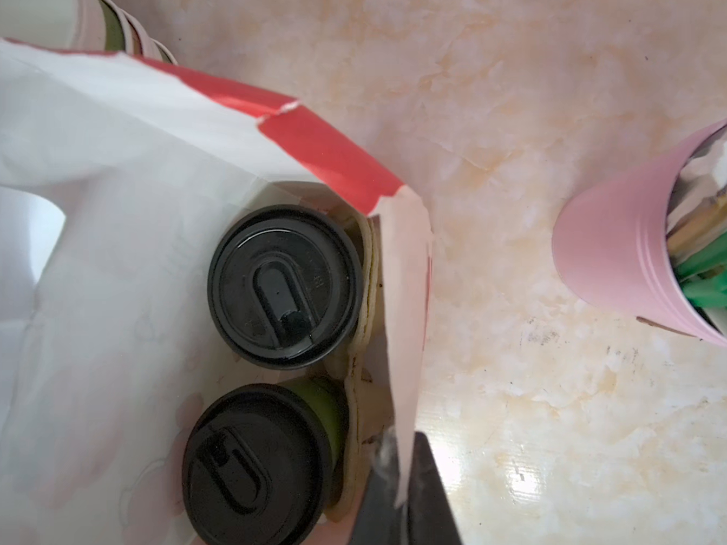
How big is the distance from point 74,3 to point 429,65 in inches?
9.95

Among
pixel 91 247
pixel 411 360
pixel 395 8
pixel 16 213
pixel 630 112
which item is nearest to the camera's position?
pixel 411 360

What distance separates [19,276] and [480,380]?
303 millimetres

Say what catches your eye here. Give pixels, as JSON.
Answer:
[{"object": "tan pulp tray", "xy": [368, 274]}]

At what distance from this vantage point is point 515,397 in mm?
317

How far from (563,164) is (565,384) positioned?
0.598ft

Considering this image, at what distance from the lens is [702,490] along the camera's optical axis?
287mm

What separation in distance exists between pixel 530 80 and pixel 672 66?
122 millimetres

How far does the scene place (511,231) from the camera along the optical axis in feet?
1.03

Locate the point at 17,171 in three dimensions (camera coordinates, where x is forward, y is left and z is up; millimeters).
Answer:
(109, 94, 27)

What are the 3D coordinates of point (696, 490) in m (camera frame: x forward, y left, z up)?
(0.288, -0.280, -0.171)

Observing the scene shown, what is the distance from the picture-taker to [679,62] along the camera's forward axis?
0.915 feet

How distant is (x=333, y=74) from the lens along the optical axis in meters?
0.35

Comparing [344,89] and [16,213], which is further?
[344,89]

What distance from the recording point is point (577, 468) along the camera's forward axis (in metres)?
0.31

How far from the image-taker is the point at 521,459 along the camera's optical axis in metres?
0.32

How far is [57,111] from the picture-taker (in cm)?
10.1

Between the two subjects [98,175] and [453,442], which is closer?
[98,175]
